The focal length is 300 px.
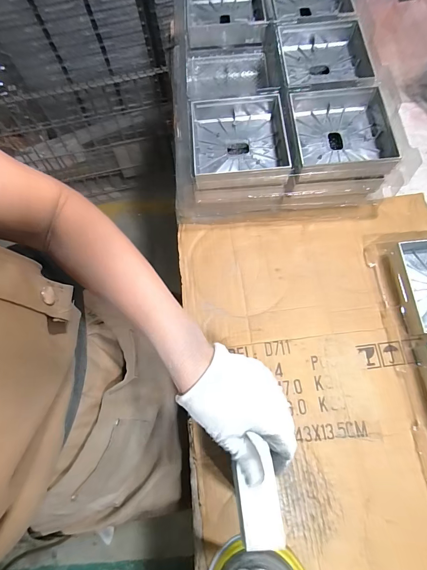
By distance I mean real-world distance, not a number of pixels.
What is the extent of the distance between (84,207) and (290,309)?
1.036ft

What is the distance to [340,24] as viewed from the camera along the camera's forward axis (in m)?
0.520

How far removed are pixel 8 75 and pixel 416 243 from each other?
1360 millimetres

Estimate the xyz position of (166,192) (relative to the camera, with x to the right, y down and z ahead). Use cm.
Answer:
(-20.2, -39.7, 129.3)

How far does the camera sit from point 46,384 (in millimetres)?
211

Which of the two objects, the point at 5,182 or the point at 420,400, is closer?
the point at 5,182

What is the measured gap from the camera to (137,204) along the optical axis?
1273 millimetres

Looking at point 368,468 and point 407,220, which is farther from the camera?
point 407,220

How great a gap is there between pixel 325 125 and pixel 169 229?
32.98 inches

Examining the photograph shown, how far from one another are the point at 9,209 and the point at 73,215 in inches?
2.04

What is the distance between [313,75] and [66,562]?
148.4cm

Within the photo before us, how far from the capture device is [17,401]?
0.618 feet

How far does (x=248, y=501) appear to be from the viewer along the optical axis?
27.0cm

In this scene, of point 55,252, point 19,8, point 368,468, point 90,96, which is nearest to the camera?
point 55,252

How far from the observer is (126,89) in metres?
1.121

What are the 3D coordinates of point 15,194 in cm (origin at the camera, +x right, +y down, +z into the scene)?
(-16.8, -7.7, 25.4)

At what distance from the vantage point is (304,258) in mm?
488

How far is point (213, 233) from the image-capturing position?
50.8 centimetres

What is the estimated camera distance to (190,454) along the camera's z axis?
0.402 m

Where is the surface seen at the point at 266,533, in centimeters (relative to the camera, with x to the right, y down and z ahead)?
(4.6, 21.7, 26.1)

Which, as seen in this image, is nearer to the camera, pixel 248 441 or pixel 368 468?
pixel 248 441

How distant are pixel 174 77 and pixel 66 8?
29.32 inches

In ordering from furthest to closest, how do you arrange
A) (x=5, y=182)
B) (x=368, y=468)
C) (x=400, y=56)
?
(x=400, y=56)
(x=368, y=468)
(x=5, y=182)
